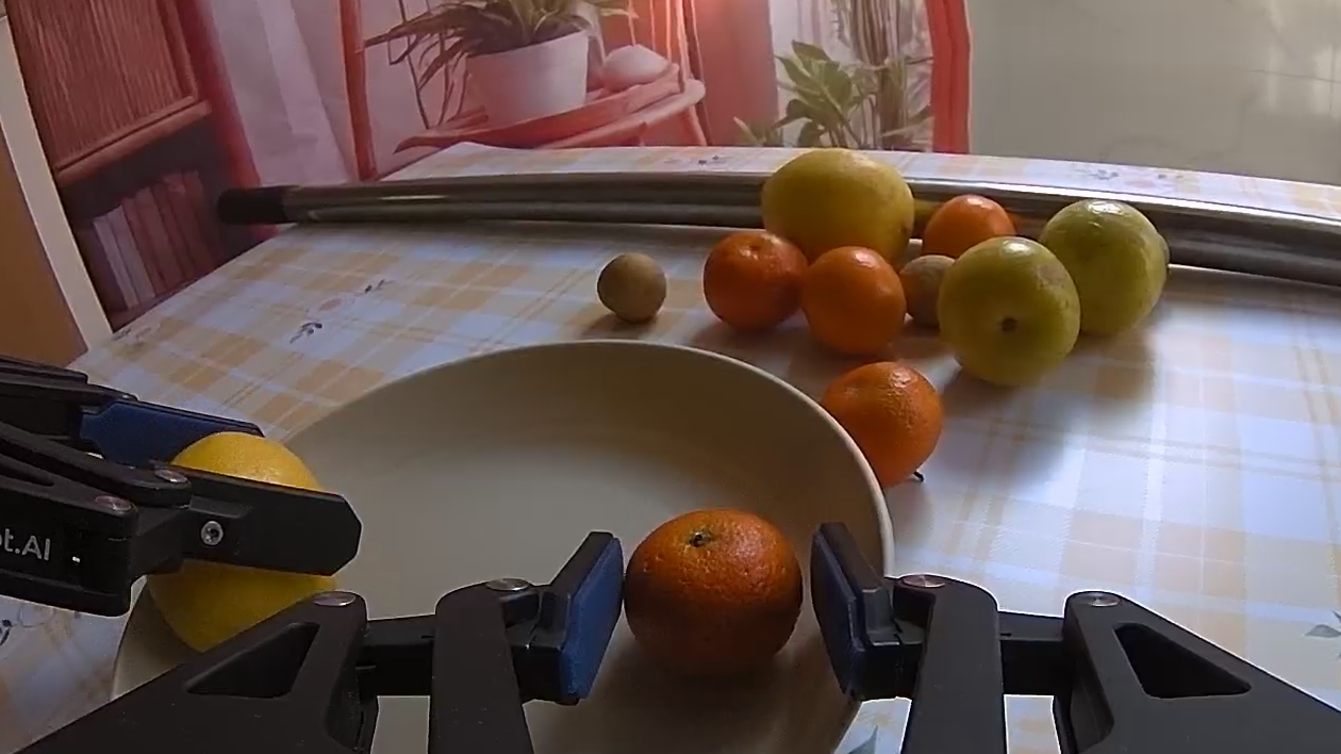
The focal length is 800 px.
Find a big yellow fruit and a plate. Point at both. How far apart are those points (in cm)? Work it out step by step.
Big yellow fruit: pixel (1007, 297), depth ≈ 22.4 cm
Plate: pixel (475, 471), depth ≈ 23.7 cm
Offset across the image ≈ 16.9 cm
Depth offset = 23.7 - 22.4 = 1.3 cm
Distance = √(offset across the image² + depth offset²) = √(16.9² + 1.3²) = 16.9 cm
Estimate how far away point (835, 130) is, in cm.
106.5
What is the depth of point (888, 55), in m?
1.064
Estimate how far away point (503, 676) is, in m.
0.075
